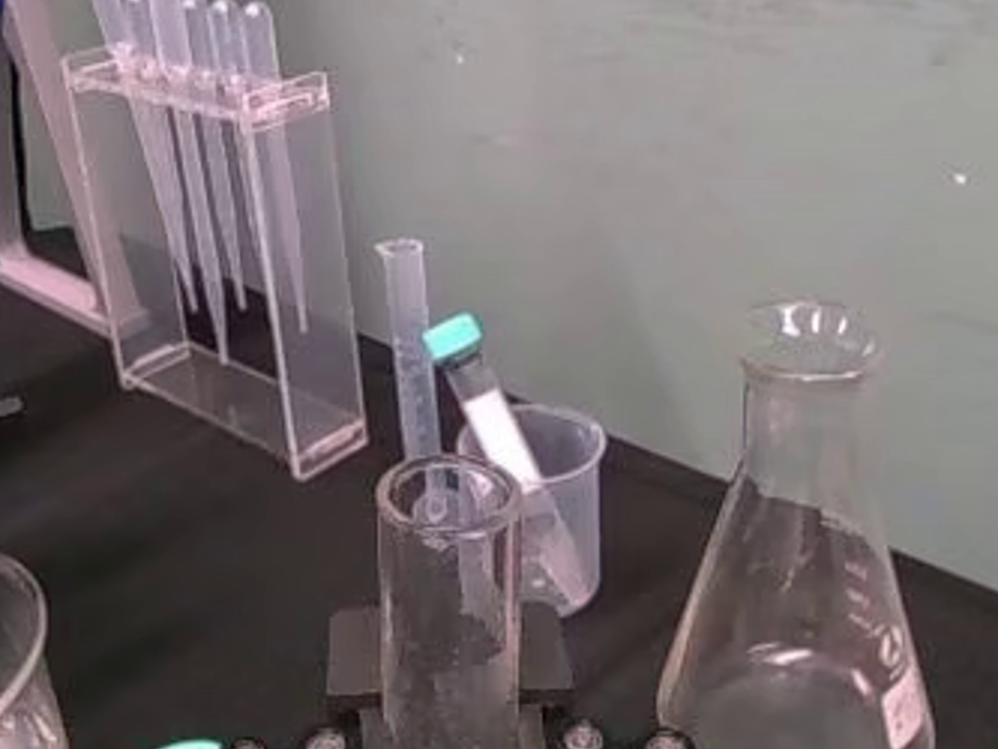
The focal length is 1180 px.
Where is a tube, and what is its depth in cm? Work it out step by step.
Location: (433, 720)
Edges: (382, 669), (516, 669)
Apparent size = 516 − 382 = 134 px
Physical size ≈ 1.7 cm
Depth = focal length × physical size / apparent size = 1180 × 1.7 / 134 = 15.0 cm
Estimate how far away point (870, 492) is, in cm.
34.1
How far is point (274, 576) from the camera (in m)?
0.497
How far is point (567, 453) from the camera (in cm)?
46.3
